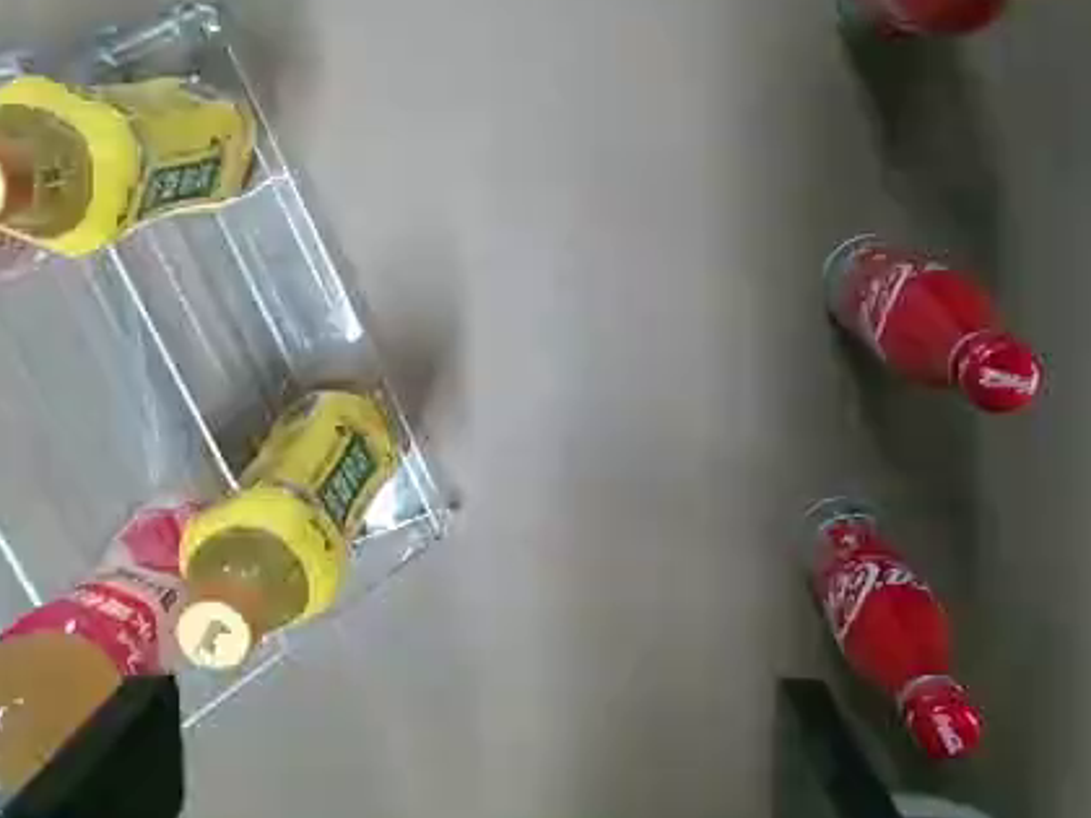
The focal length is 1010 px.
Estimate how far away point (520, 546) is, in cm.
59.9
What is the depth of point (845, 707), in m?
0.616
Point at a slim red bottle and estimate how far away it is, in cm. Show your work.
Location: (887, 624)
Opposite edges: (842, 653), (938, 605)
Apparent size = √((938 − 842)² + (653 − 605)²) = 107 px
Physical size ≈ 5.0 cm
Depth = focal length × physical size / apparent size = 1010 × 5.0 / 107 = 47.2 cm
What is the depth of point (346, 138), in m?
0.537
